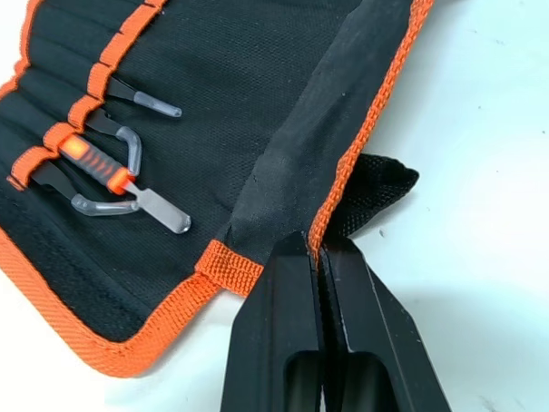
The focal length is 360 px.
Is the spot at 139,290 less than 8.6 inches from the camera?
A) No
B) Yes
B
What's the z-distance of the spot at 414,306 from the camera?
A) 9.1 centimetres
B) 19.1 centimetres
A
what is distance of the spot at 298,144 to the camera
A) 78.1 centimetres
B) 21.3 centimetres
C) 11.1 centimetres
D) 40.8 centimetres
C
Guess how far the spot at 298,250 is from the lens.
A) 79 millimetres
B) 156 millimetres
A
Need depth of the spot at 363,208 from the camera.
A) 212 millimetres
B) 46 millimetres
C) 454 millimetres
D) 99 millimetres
D
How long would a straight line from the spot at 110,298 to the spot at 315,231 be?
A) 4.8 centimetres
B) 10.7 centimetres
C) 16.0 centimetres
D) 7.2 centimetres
D
